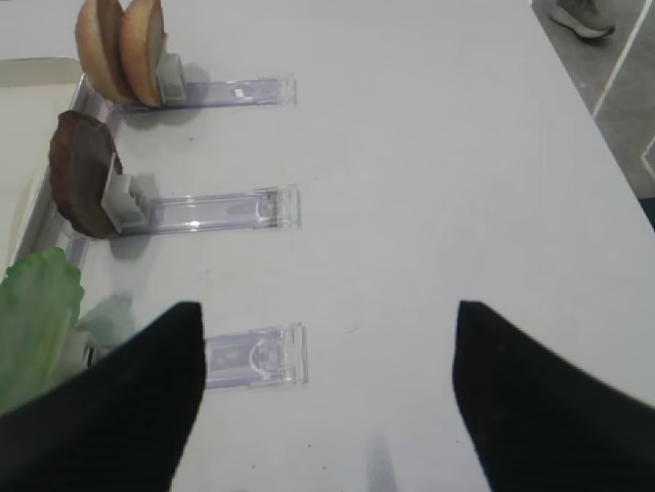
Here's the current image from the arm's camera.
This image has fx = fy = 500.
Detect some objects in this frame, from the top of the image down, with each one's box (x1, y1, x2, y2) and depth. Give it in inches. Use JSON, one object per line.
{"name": "gray shoe", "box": [551, 0, 615, 39], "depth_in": 79.5}
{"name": "white tray", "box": [0, 57, 82, 270], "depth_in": 19.3}
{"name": "clear plastic rail", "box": [124, 76, 296, 112], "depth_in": 19.4}
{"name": "brown burger patty", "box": [49, 111, 119, 239], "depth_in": 13.2}
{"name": "clear plastic rail", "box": [121, 184, 301, 236], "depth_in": 16.0}
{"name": "green lettuce leaf", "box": [0, 248, 84, 414], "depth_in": 10.9}
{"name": "clear plastic rail", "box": [206, 324, 308, 388], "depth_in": 13.0}

